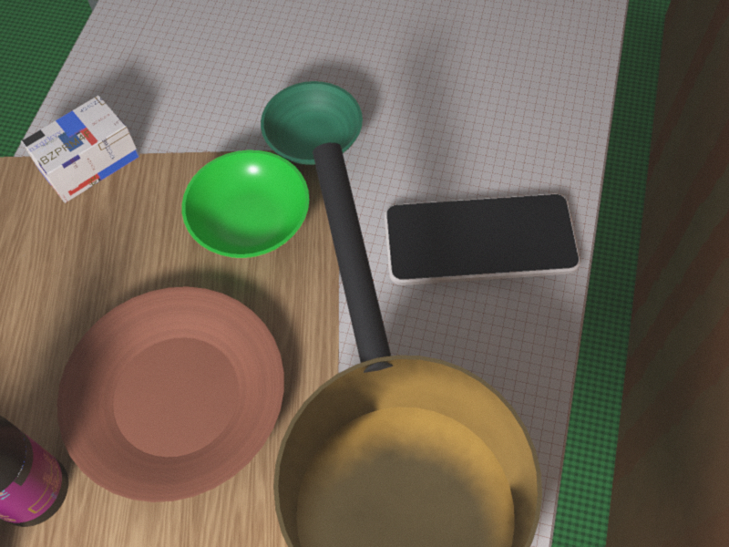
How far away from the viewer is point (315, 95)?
780mm

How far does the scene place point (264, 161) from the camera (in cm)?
74.2

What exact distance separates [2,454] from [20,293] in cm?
21.1

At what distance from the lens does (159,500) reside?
60.3 cm

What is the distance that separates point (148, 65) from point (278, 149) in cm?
18.4

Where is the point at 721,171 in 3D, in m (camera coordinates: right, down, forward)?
(0.508, -0.145, 1.191)

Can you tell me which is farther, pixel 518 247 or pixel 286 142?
pixel 286 142

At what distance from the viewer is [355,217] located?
1.990ft

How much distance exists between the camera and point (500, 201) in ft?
2.397

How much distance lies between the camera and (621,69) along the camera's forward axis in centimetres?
194.5

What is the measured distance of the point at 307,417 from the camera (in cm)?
57.0

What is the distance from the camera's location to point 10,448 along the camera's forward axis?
0.540 meters

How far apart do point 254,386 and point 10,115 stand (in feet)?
5.059

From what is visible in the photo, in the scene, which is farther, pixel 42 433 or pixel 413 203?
pixel 413 203

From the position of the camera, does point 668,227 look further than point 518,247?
Yes

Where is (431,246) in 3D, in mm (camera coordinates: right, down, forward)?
(57, -23, 711)

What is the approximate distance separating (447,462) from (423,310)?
130 millimetres

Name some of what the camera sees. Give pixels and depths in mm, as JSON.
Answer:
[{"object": "box", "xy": [81, 148], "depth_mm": 724}, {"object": "plate", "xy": [170, 394], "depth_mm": 659}, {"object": "phone", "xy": [480, 239], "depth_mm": 713}, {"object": "bowl", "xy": [245, 203], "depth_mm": 741}]
